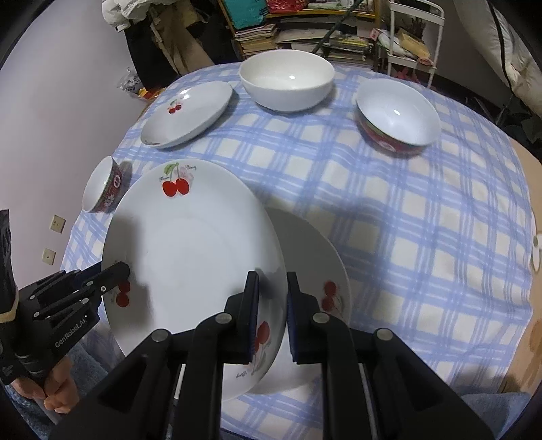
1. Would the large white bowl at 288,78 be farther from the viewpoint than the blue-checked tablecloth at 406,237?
Yep
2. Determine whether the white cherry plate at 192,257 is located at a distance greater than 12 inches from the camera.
Nope
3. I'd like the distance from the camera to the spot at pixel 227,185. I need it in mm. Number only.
132
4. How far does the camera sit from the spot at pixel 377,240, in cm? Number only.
18.9
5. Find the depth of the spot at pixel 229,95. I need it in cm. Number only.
28.8
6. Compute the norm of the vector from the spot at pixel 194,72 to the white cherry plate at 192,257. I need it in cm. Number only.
57.1
